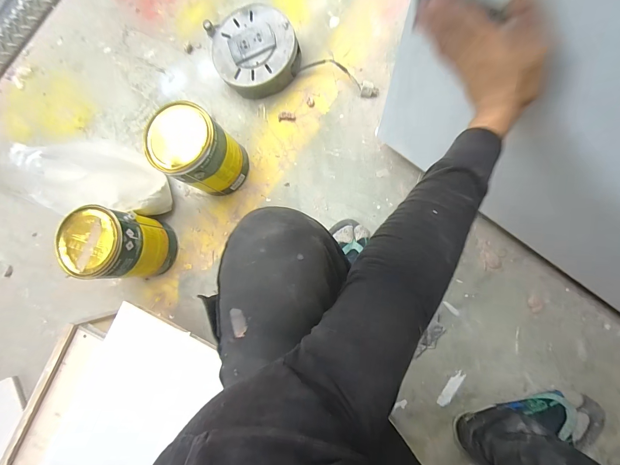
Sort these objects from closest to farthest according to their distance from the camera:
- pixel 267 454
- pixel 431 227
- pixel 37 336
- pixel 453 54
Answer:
1. pixel 267 454
2. pixel 431 227
3. pixel 453 54
4. pixel 37 336

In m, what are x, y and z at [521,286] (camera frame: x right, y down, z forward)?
(0.473, 0.121, 0.662)

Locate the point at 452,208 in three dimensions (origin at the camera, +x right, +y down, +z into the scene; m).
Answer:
(0.159, -0.027, 0.330)

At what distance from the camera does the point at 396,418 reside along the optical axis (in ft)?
2.225

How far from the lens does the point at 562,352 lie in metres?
0.637

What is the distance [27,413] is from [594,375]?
120.5cm

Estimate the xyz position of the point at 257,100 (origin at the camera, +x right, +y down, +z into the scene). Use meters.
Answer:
(-0.145, -0.363, 0.815)

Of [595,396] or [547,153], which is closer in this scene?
[595,396]

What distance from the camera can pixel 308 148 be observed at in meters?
0.782

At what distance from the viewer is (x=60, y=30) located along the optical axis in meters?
0.900

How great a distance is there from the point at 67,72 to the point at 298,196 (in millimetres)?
814

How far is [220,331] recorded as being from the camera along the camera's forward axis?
0.307 m

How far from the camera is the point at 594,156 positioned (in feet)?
2.157

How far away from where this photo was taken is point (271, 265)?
26.9 centimetres

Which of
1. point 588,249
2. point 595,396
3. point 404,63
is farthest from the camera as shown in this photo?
point 588,249

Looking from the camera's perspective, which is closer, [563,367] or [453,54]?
[453,54]

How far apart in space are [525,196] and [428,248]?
0.660 meters

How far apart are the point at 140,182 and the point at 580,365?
1.088m

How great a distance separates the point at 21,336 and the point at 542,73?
4.297 feet

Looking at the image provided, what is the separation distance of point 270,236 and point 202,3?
91.6cm

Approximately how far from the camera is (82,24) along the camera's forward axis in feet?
2.966

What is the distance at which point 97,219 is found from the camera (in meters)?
0.630

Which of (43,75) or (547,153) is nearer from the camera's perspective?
(547,153)
